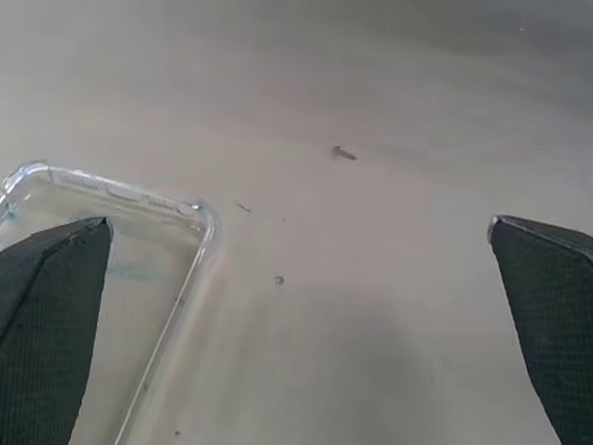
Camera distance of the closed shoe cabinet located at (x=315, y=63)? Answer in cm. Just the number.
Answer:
Not in the image.
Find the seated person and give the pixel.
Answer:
Seated person not visible.
How much farther off is the point at (x=24, y=220) than the point at (x=120, y=429)? Answer in cm. Just the number.
Answer:
2.6
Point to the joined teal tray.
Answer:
Not in the image.
How far is the point at (x=256, y=385) from where the picture was taken? Answer in cm. Just the number.
Answer:
11.5
